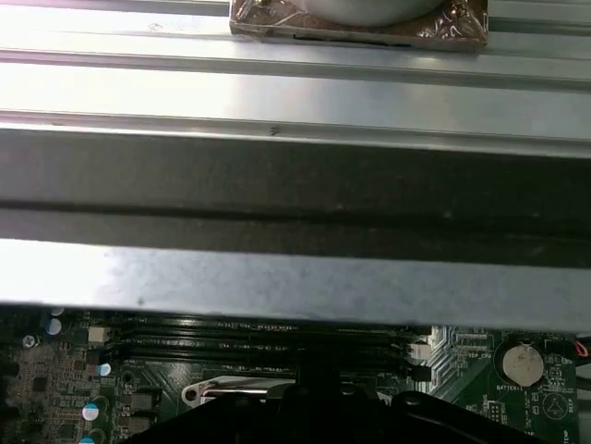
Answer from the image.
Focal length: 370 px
How far do you reckon the spot at pixel (279, 328) is from the spot at pixel (52, 416)?
A: 19.3cm B: 11.8cm
B
In this image, is the spot at pixel (279, 328) over 30cm away from the camera?
A: No B: Yes
A
From the camera, how far is the spot at pixel (392, 336)?
A: 18.0cm B: 9.9cm
A
